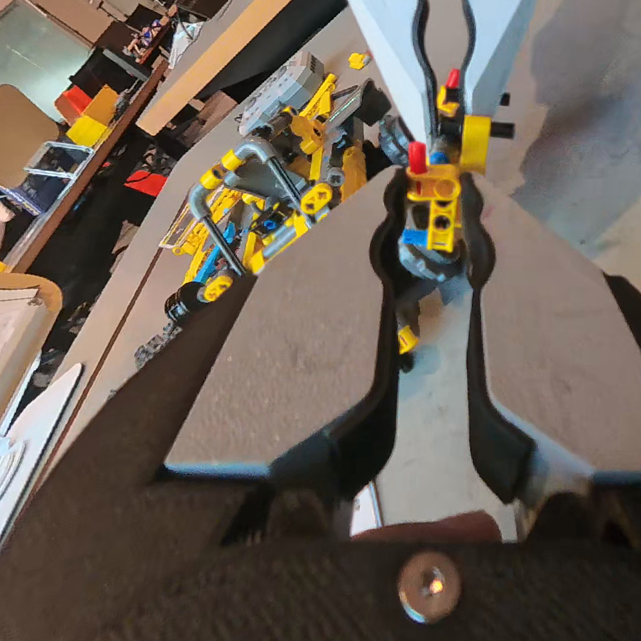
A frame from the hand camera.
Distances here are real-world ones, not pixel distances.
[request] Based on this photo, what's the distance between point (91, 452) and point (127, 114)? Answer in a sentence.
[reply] The 3D distance between point (91, 452) and point (127, 114) comes to 90.5 inches.
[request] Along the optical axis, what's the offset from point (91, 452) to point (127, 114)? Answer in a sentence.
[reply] The front-to-back separation from point (91, 452) back to point (127, 114) is 79.9 inches.
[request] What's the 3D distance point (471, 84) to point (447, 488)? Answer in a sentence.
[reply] Measured in 3D, the distance from point (471, 84) to point (447, 488) is 5.2 inches.
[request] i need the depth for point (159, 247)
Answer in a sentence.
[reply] From where the picture was taken, point (159, 247) is about 27.1 inches away.
